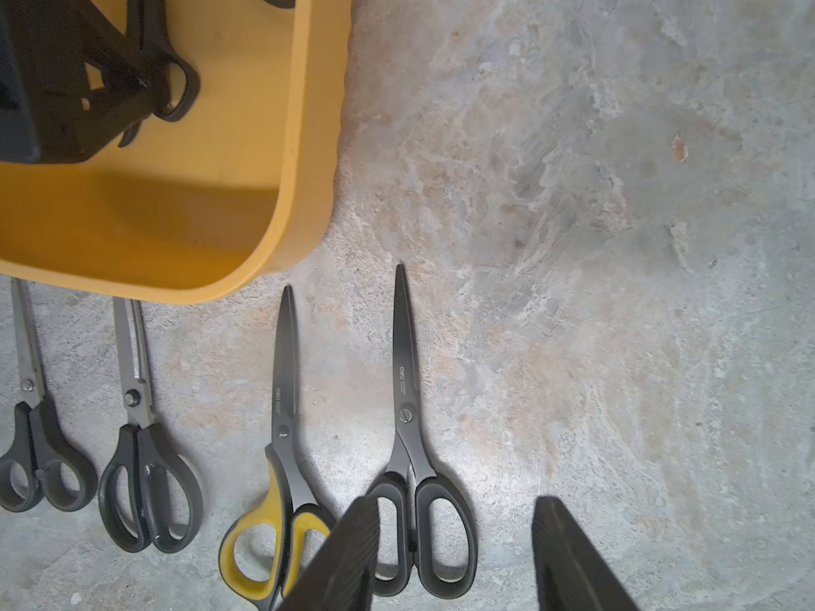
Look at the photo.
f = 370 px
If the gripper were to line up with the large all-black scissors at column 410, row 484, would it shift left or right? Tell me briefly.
I'd say left.
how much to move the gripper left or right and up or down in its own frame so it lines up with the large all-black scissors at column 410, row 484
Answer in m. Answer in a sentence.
It's 0.026 m left and 0.094 m down in the gripper's frame.
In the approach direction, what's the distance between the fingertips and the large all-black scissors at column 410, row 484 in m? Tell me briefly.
0.083 m ahead.
